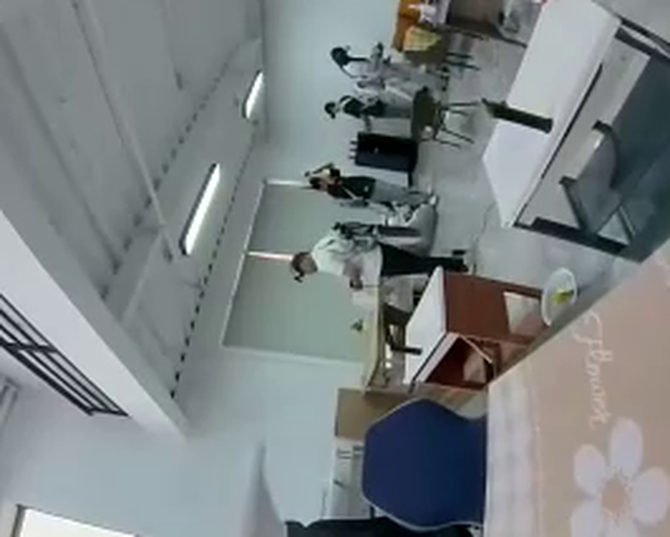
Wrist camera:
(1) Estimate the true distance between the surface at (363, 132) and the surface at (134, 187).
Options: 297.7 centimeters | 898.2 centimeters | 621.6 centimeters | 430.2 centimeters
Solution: 430.2 centimeters
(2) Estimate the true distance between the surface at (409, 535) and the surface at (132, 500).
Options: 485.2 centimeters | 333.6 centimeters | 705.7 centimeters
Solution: 333.6 centimeters
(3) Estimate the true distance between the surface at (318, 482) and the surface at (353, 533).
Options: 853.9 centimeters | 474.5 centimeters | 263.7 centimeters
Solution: 263.7 centimeters
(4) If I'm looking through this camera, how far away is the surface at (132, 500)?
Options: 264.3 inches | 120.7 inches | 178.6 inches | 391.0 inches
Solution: 120.7 inches
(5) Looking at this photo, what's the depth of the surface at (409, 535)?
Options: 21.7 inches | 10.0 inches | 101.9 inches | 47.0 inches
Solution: 47.0 inches
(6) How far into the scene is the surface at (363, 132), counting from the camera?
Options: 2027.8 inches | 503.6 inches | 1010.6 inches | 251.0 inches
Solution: 251.0 inches
